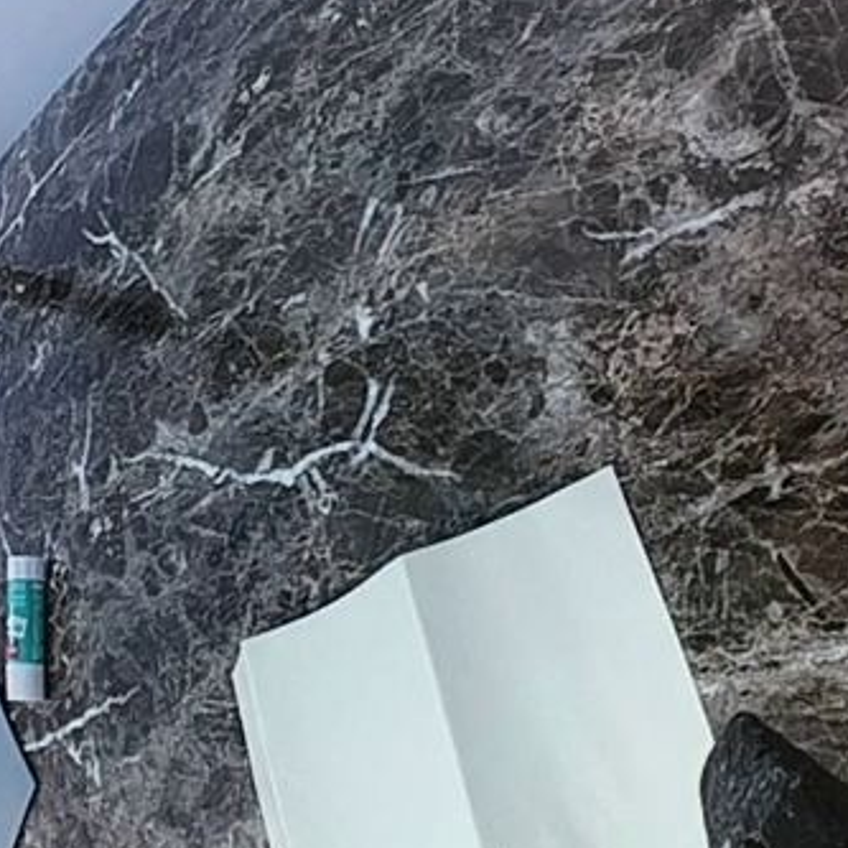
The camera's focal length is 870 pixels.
### What's the approach distance from the fingertips to the teal-and-white glue stick? Use cm.
32.3

### In this wrist-cam shot, is the teal-and-white glue stick on the left or the right side of the fingers?
left

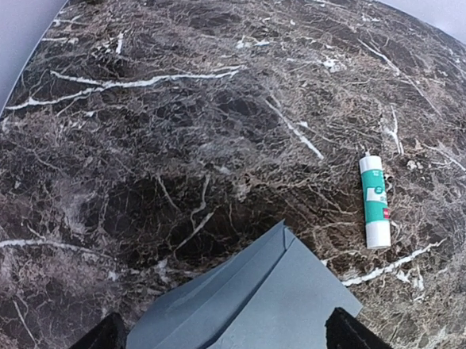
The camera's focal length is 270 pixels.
### What's the approach distance from the fingertips to the teal-and-white glue stick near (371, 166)? Use cm.
16.2

### In this wrist-cam shot, is the teal-and-white glue stick on the left or the right side of the fingers?
right

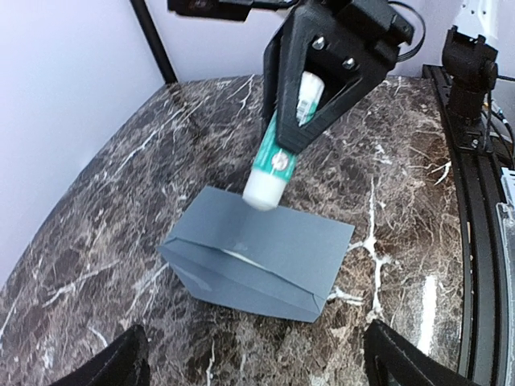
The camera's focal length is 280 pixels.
### What's the approach distance from the fingertips to the teal-and-white glue stick? Use cm.
8.1

### In this wrist-cam shot, is the envelope on the left or the right side of the fingers?
right

